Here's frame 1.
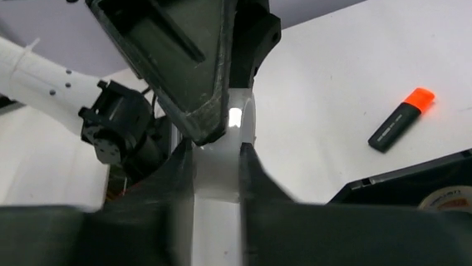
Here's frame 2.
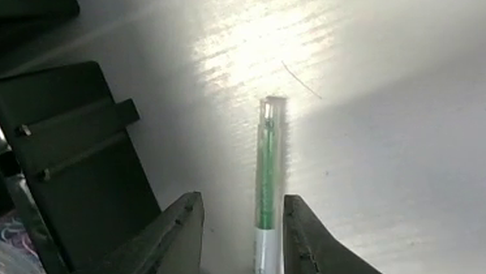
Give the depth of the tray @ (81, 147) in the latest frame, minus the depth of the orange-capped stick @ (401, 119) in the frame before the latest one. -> -22.7 cm
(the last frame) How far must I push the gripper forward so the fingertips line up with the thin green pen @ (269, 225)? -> ~2.9 cm
